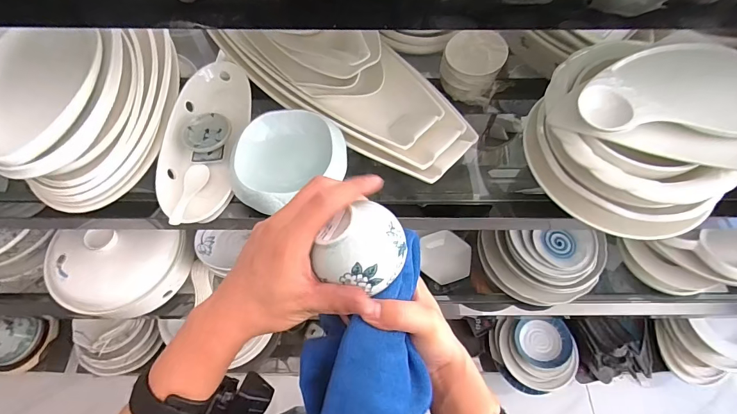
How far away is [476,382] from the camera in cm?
34.3

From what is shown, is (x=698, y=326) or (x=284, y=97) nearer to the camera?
(x=284, y=97)

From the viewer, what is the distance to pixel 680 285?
972 millimetres

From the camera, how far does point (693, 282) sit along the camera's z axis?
3.131ft

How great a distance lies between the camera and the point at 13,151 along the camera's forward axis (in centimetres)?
50.4

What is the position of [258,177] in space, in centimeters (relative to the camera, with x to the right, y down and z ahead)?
(-17.2, -4.6, 59.1)

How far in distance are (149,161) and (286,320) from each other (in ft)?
1.587

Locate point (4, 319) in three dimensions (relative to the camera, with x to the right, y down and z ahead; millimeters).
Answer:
(-1216, 376, 1266)

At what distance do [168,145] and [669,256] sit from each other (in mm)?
1174

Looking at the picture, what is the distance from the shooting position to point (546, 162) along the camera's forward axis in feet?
2.114

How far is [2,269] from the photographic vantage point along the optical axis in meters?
0.887

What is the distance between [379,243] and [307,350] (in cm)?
12.4

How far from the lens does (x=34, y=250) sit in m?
0.882

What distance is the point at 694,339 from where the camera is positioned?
1.300 metres

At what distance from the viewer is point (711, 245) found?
2.937 feet

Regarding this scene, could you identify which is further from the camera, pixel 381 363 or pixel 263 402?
pixel 263 402

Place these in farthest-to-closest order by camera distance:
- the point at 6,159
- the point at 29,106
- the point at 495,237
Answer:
1. the point at 495,237
2. the point at 29,106
3. the point at 6,159

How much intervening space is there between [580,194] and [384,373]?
0.482 metres

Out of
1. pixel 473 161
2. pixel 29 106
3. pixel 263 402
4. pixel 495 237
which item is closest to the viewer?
pixel 263 402

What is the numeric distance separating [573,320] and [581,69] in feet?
3.202

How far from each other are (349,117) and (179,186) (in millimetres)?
319

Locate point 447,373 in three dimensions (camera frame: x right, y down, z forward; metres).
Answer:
(0.071, 0.150, 0.341)

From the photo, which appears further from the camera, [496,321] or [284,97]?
[496,321]
